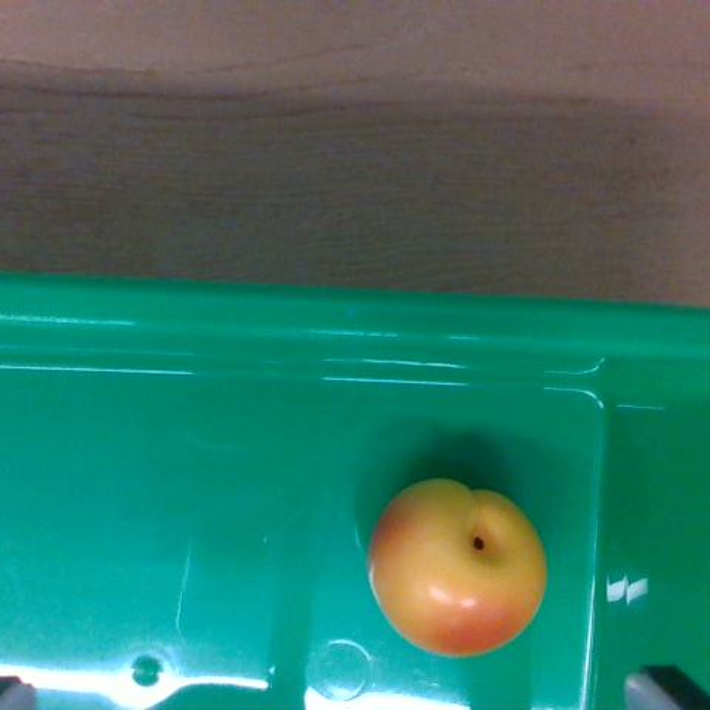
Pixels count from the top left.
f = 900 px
1. How wide is the round yellow-orange peach at (457, 565), for grasping purposes? Measure in millimetres.
61
2. Can you tell how far the green plastic tray at (82, 488) is from the camera? Measure in millimetres.
337
